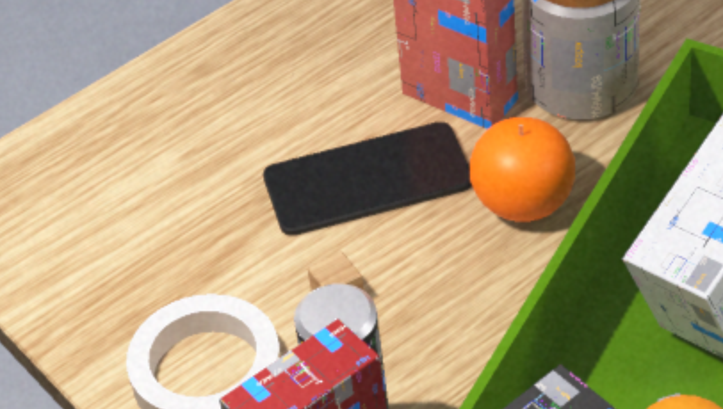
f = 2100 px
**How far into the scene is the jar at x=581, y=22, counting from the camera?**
1.53m

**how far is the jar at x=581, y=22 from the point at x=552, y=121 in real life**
0.11m

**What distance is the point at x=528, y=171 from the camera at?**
1.50m

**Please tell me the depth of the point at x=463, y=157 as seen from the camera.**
1.59m

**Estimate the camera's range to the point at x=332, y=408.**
1.26m

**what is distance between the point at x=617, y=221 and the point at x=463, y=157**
0.14m

